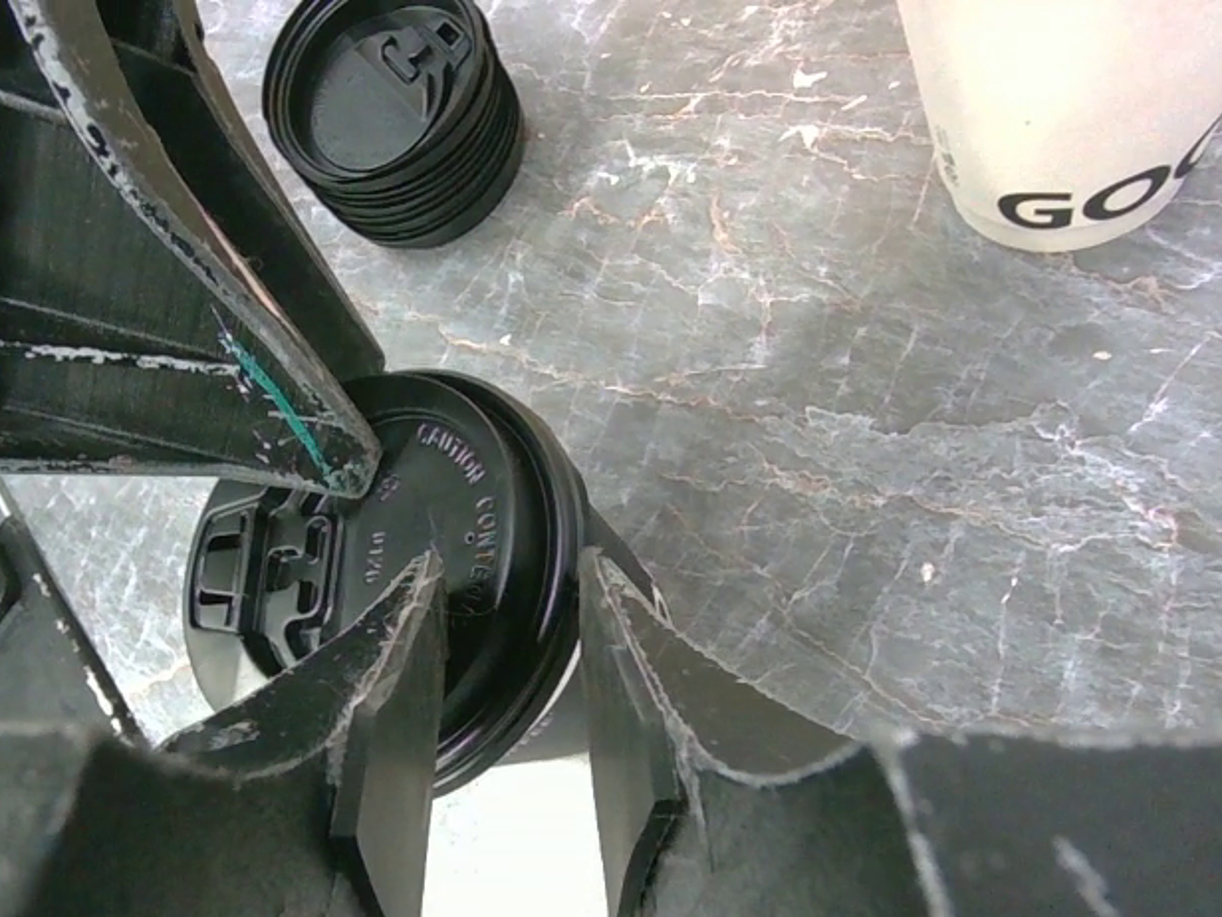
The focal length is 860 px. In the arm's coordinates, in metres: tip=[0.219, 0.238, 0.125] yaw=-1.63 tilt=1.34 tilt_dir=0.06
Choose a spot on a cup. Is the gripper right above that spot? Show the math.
Cup: at (1078, 88)
Spot straight below the gripper: (515, 577)
Offset right in the image: about 0.113 m
Offset up in the image: about 0.104 m
Image right, in the arm's axes = (cos(yaw), sin(yaw)) = (cos(-1.63), sin(-1.63)) = (-0.059, -0.998)
Image up, in the arm's axes = (-sin(yaw), cos(yaw)) = (0.998, -0.059)
Move = offset right * image right + offset up * image up = 0.113 * (-0.059, -0.998) + 0.104 * (0.998, -0.059) = (0.097, -0.119) m
New position = tip + move = (0.219, 0.238) + (0.097, -0.119) = (0.316, 0.119) m
Distance to move = sqrt(0.097^2 + (-0.119)^2) = 0.154 m
Lined up (within 0.02 m)? 0.154 >= 0.02, so no
